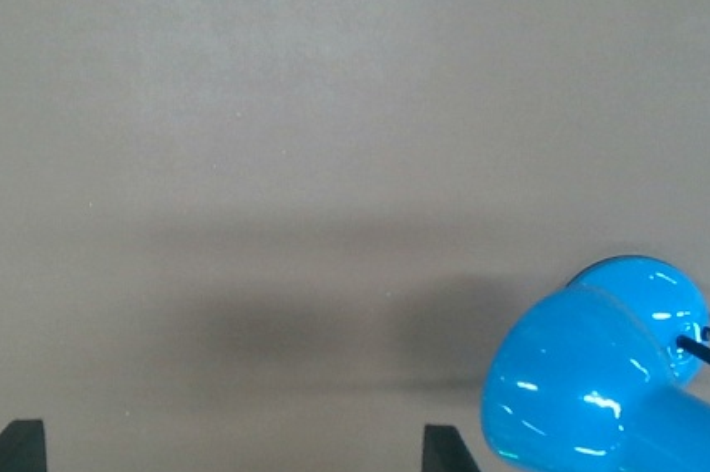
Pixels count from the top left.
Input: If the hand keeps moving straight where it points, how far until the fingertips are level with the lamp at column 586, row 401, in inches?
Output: 6.2 inches
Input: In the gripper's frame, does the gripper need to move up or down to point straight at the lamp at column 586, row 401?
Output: down
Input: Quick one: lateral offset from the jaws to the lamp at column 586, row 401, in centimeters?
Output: right: 16.9 centimeters
